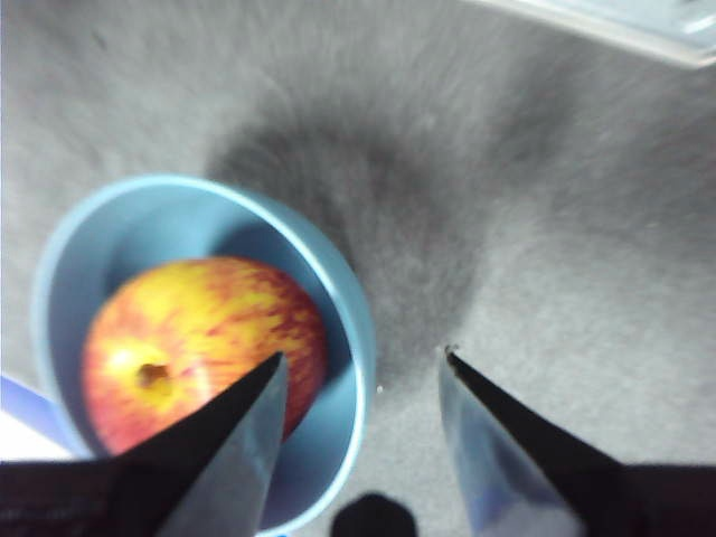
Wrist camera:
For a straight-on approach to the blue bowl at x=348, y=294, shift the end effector 0.5 cm to the left and 1.0 cm up.
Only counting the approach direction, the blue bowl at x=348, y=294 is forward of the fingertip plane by 2.2 cm.
